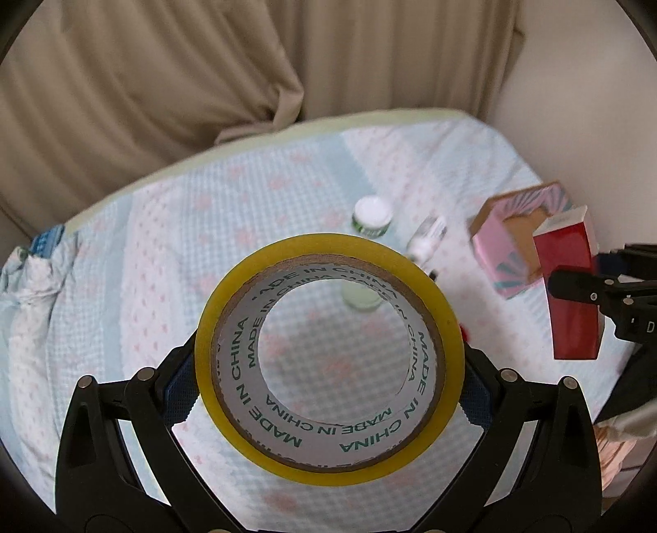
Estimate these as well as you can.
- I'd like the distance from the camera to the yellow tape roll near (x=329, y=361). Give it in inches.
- 15 inches
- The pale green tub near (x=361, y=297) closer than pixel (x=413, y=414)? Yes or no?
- no
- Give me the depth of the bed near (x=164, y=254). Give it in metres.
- 0.46 metres
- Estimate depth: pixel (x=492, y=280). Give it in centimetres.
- 43 centimetres
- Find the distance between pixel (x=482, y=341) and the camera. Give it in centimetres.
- 37 centimetres
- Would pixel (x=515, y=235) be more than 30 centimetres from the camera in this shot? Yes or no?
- yes
